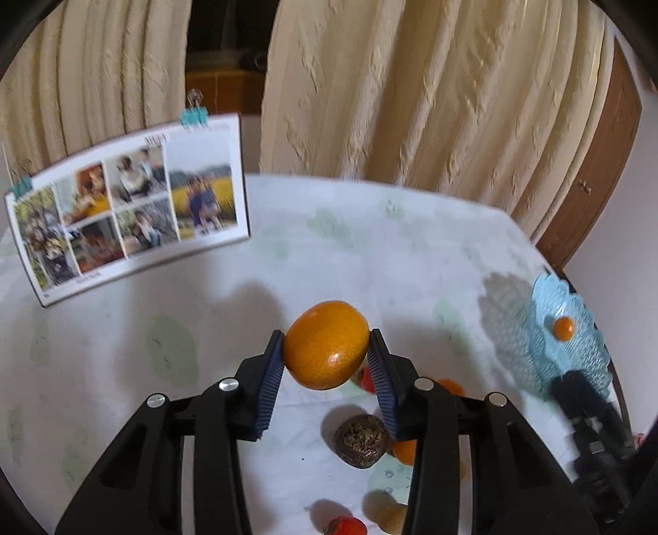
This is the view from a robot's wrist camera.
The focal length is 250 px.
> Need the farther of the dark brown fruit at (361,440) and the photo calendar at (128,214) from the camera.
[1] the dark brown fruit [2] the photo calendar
[2] the photo calendar
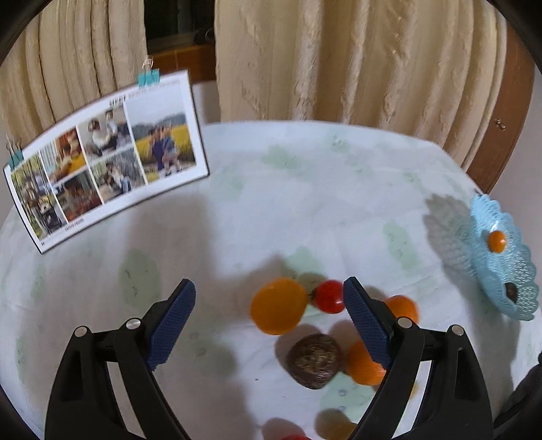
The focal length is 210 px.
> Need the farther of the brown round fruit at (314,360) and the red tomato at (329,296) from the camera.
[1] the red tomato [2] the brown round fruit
[1] the red tomato
